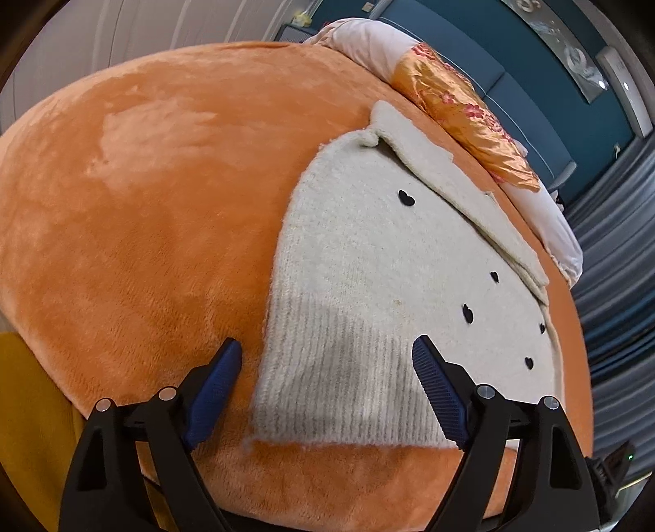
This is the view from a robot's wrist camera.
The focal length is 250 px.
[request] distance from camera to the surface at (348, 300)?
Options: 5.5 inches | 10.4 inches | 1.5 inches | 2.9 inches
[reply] 5.5 inches
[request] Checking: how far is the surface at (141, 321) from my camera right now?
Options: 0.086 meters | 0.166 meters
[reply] 0.086 meters
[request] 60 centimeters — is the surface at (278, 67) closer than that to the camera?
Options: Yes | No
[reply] Yes
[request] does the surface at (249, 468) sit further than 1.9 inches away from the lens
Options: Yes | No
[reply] Yes
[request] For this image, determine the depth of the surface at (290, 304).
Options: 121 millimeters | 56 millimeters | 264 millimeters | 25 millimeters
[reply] 121 millimeters
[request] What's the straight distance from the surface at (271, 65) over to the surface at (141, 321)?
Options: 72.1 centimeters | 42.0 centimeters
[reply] 42.0 centimeters
